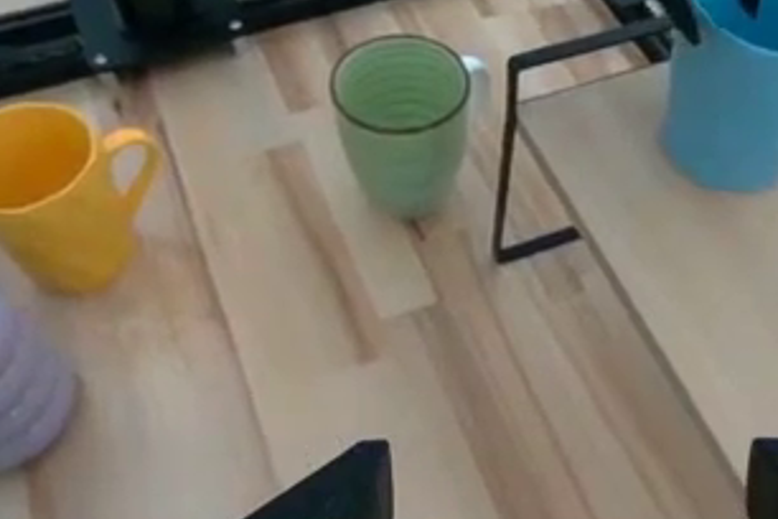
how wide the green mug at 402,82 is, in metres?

0.086

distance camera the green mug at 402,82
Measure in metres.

0.554

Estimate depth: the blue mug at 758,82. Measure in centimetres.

36.3

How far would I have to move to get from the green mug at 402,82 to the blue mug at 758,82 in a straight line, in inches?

10.6

